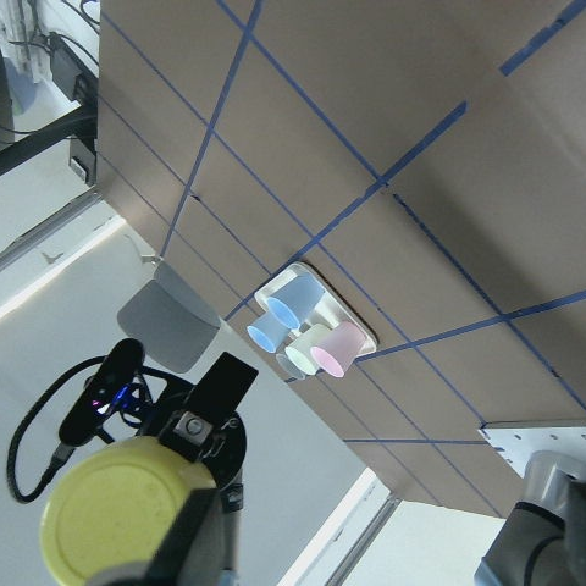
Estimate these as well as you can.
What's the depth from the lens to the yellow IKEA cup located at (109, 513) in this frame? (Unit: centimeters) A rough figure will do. 33
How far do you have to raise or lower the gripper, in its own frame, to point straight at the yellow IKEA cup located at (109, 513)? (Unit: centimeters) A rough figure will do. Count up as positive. -9
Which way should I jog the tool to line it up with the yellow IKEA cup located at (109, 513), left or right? left
